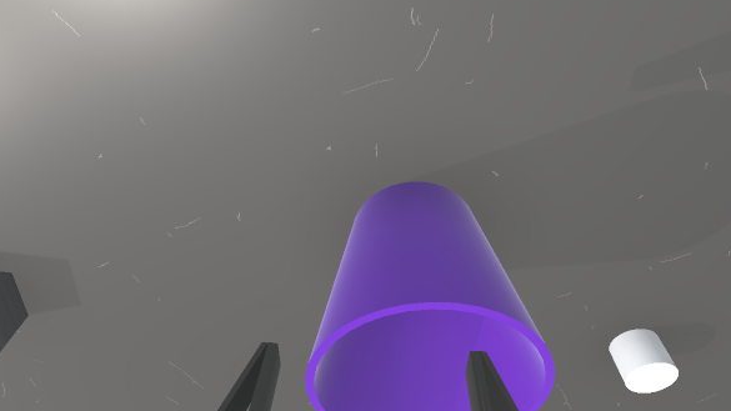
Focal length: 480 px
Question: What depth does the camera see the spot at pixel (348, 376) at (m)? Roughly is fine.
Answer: 0.19 m

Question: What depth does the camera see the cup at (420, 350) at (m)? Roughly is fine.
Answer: 0.21 m

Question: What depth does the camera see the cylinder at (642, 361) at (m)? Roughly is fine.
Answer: 0.25 m

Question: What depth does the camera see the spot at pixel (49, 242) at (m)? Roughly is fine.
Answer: 0.23 m

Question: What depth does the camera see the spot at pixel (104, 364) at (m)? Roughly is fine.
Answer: 0.29 m

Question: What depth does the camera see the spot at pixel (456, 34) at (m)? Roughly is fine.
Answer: 0.17 m

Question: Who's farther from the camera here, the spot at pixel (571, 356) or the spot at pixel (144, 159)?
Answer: the spot at pixel (571, 356)

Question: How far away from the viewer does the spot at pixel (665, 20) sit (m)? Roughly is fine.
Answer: 0.17 m

